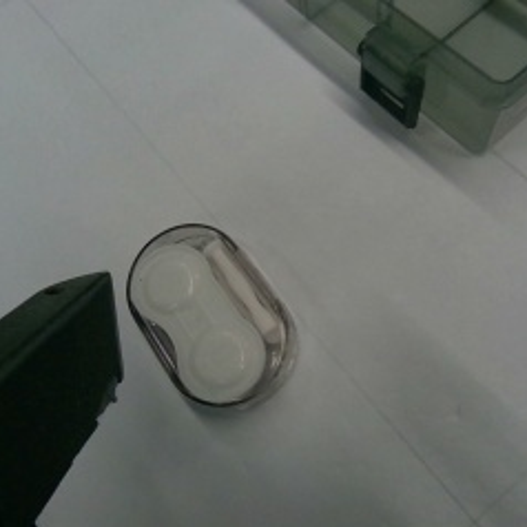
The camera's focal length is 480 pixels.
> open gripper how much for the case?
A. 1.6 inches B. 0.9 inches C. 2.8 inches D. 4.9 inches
A
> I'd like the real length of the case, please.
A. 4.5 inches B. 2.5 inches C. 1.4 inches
B
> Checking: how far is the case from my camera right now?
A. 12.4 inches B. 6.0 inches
B
